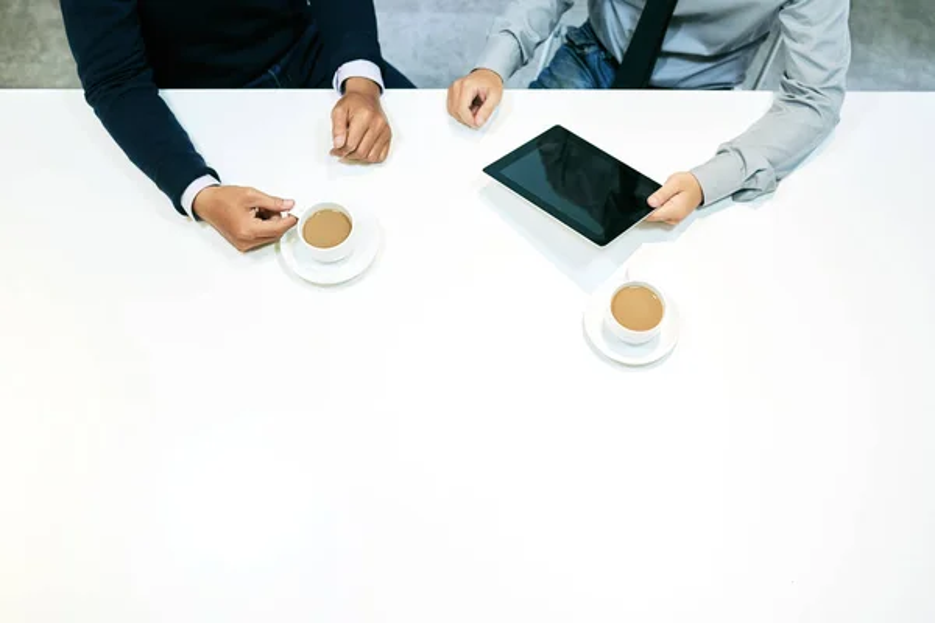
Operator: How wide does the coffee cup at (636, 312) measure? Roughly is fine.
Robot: about 8 centimeters
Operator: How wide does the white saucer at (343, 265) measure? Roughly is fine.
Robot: about 14 centimeters
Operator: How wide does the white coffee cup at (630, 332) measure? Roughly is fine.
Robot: about 8 centimeters
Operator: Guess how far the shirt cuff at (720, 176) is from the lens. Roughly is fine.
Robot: about 131 centimeters
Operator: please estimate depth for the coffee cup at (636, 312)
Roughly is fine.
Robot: about 123 centimeters
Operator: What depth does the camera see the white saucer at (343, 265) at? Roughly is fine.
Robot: about 129 centimeters
